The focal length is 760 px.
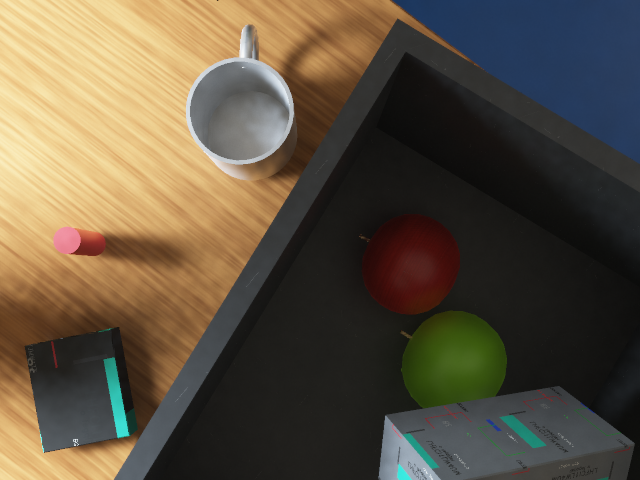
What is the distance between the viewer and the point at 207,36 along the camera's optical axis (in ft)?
2.118

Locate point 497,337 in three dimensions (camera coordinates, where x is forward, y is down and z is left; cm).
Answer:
(57.2, 7.4, -13.4)

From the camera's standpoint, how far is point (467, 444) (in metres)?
0.445

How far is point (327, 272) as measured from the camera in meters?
0.633

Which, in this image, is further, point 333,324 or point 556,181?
point 333,324

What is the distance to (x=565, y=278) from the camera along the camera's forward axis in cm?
63.4

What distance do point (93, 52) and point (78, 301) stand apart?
21.2 centimetres

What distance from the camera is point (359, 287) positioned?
2.077 ft

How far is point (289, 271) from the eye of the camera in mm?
633

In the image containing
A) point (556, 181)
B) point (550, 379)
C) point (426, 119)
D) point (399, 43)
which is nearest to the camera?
point (399, 43)

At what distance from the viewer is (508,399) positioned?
0.498 metres

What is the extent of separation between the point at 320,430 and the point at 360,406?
0.039 metres

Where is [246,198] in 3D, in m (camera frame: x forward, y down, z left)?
(0.639, -0.035, 0.062)

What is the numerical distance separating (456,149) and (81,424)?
364 mm

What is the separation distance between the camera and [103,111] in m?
0.642

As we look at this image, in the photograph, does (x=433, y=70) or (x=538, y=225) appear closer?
(x=433, y=70)

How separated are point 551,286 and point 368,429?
19.4 centimetres

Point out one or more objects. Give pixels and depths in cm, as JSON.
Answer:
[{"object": "mug", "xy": [243, 114], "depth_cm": 63.8}]
